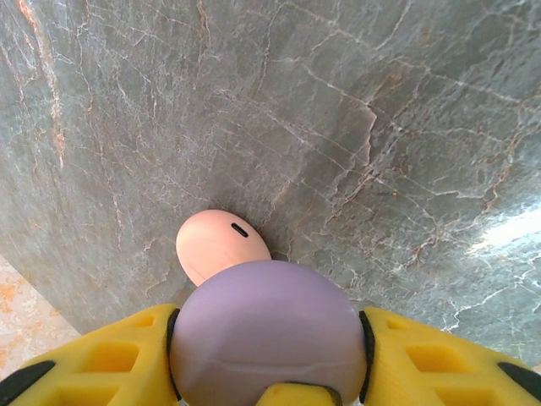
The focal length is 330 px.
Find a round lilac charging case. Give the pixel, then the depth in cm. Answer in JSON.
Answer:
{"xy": [269, 321], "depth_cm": 6.9}

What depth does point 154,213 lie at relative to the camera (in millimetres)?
189

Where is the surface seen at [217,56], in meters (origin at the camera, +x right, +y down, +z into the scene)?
(-0.019, -0.049, 0.113)

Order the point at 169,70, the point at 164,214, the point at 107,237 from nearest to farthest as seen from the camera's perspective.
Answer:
the point at 169,70 → the point at 164,214 → the point at 107,237

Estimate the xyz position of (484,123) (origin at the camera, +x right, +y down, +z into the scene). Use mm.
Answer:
(54, -19, 83)

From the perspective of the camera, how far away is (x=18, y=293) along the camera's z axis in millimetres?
521

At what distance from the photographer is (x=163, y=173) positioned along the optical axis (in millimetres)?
165

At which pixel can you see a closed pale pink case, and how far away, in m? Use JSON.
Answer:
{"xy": [218, 245], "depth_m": 0.139}

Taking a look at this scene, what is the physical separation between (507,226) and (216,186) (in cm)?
10.9

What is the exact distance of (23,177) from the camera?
0.265m

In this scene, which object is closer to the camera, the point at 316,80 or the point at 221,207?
the point at 316,80

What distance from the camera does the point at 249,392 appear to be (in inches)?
2.75

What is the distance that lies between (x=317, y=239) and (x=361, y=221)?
2.2 cm

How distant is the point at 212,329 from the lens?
7.0cm

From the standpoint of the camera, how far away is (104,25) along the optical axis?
0.132m

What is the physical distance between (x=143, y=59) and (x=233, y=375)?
0.120 metres

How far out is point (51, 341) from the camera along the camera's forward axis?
516mm

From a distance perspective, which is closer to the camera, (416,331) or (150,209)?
(416,331)

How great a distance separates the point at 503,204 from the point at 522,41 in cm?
4.2
